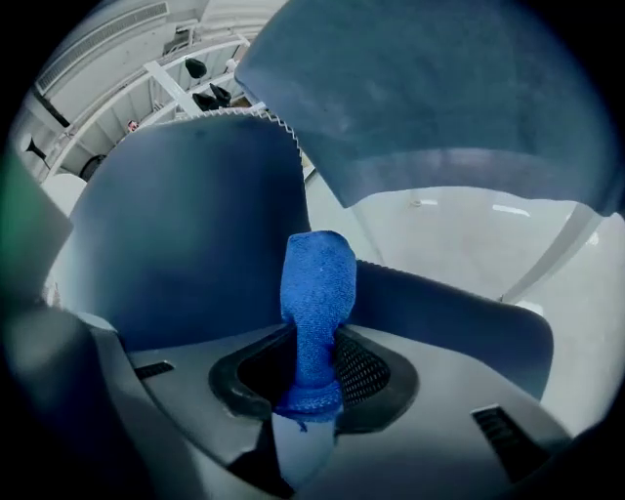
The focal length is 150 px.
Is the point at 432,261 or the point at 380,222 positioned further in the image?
the point at 380,222

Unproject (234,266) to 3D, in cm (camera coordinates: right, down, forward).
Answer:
(-10.5, 2.0, 17.5)

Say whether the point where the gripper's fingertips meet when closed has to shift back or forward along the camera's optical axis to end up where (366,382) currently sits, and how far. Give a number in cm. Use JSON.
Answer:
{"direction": "back", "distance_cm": 4.5}

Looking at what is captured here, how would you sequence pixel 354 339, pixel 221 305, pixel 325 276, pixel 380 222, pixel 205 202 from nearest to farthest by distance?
pixel 354 339 < pixel 325 276 < pixel 205 202 < pixel 221 305 < pixel 380 222

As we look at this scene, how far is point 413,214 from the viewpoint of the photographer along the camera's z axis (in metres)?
0.717

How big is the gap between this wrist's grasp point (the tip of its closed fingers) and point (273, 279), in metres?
0.120

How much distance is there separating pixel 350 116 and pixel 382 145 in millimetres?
60

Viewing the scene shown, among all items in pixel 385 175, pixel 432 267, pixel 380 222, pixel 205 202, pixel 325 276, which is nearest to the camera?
pixel 325 276

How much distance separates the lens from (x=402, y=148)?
16.2cm

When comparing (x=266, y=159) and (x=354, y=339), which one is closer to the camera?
(x=354, y=339)

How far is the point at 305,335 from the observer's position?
92 millimetres

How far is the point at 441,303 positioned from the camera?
0.141 metres

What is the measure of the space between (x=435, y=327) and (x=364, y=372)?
13.1 cm

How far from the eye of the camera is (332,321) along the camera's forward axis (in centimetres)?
9.4

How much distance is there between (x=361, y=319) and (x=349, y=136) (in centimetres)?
25.9

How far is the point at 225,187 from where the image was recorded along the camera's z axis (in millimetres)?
145

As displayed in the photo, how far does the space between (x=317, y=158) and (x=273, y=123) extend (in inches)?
3.96

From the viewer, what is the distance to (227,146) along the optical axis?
12.8 centimetres

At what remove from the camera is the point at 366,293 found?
201 mm

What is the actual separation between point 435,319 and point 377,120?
0.252 metres

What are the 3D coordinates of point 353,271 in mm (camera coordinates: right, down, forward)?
(28, 16, 108)

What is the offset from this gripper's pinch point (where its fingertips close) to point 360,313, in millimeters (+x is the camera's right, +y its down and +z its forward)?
(68, 34, 81)

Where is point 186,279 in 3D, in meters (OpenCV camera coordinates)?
(-0.160, 0.036, 0.145)

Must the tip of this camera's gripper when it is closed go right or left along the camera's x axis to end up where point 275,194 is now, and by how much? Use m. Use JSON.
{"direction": "left", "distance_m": 0.044}

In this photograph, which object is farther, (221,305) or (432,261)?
(432,261)

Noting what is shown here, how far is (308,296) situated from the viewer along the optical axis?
0.099 metres
